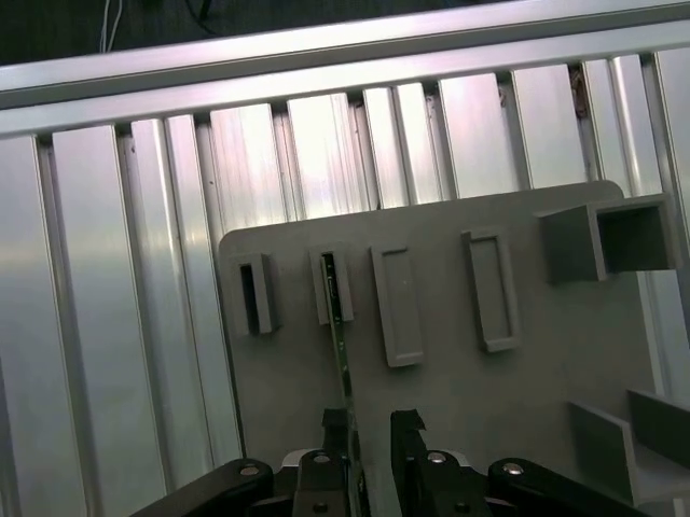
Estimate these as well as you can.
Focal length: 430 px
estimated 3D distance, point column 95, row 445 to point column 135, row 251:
3.8 inches
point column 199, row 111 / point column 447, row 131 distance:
5.1 inches
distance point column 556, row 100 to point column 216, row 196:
7.3 inches
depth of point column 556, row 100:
8.8 inches
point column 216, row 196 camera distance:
8.6 inches
